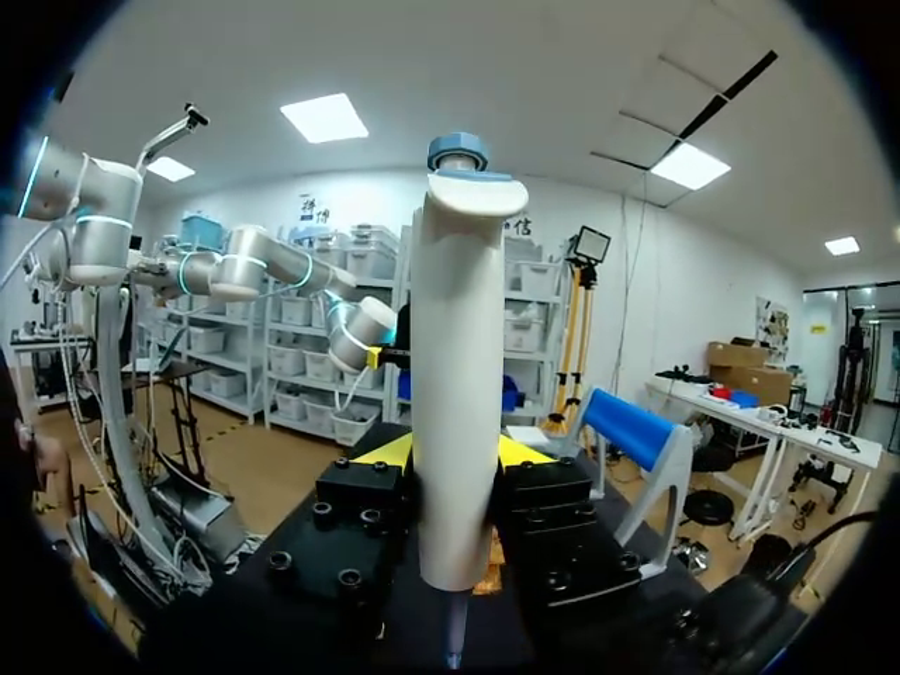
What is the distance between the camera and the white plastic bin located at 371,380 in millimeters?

Roughly 2187 mm

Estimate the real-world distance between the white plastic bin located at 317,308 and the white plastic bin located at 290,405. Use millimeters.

Roughly 886 mm

